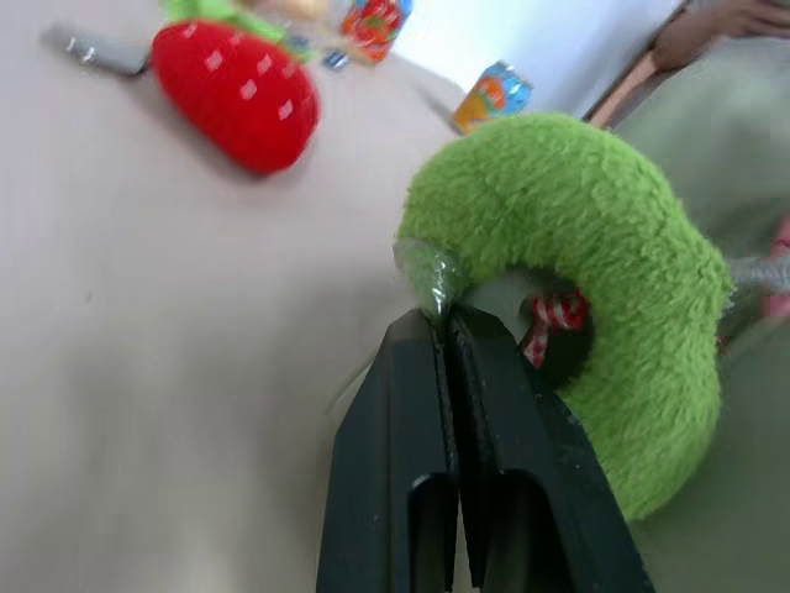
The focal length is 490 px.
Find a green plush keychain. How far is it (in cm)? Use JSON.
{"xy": [582, 266], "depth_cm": 9.1}
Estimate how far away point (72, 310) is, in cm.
14.4
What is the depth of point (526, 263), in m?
0.10
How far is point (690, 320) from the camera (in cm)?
8.5
